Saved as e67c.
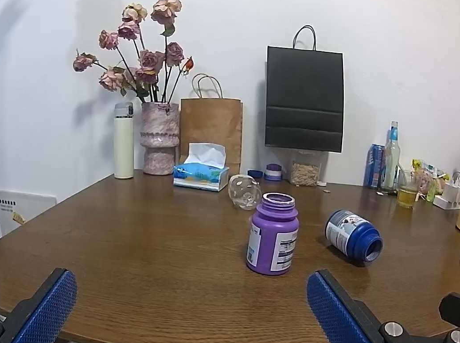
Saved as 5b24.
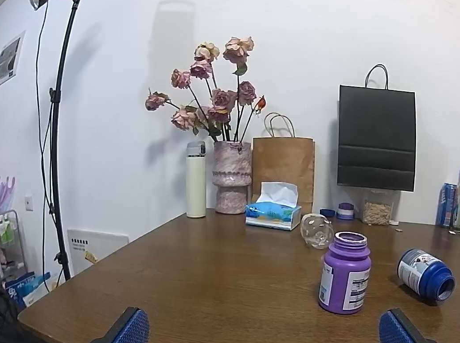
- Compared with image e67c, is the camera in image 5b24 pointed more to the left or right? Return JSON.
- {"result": "left"}
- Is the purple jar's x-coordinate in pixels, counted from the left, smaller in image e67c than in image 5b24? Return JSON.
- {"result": "yes"}
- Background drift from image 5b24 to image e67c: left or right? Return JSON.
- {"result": "left"}
